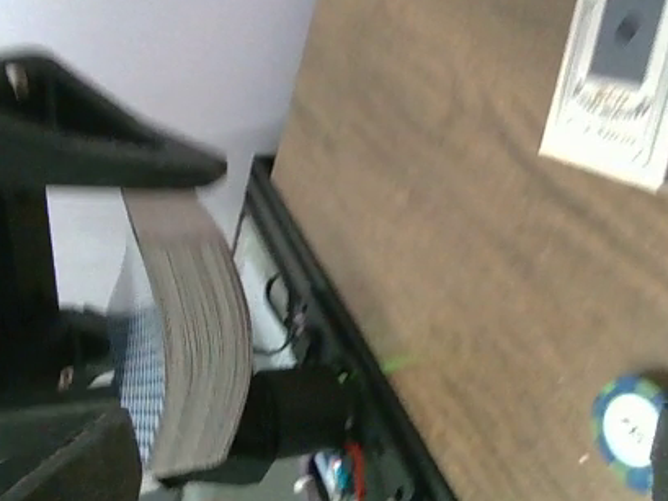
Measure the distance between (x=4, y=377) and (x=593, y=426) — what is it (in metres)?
0.227

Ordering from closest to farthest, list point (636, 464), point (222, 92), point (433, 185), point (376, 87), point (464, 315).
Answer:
point (636, 464) → point (464, 315) → point (433, 185) → point (376, 87) → point (222, 92)

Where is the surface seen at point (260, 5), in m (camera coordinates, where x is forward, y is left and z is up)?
(0.587, 0.068, 0.228)

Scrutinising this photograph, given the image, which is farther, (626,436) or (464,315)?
(464,315)

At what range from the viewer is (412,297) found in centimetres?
40.4

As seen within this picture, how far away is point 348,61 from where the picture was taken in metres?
0.485

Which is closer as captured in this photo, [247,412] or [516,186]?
[516,186]

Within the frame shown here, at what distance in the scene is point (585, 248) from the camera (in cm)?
27.7

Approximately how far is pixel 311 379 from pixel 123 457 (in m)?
0.358

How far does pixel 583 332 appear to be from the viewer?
0.279m

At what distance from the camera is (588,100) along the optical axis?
0.820 feet

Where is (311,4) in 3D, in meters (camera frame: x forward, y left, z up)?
(0.603, 0.022, 0.237)

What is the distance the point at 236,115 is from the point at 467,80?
0.344m

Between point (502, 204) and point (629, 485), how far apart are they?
0.145m

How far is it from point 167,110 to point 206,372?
20.45 inches

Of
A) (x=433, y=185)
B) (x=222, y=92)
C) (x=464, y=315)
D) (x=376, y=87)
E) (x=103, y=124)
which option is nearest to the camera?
(x=103, y=124)

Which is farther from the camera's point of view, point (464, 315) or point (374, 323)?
point (374, 323)

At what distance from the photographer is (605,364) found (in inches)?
10.54

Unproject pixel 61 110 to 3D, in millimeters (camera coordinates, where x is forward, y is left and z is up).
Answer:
(186, 78, 40)

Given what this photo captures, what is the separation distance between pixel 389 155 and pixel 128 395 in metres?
0.293

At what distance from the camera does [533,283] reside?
307mm

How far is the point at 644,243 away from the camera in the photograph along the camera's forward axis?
0.818 ft

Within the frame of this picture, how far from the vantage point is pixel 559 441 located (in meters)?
0.293
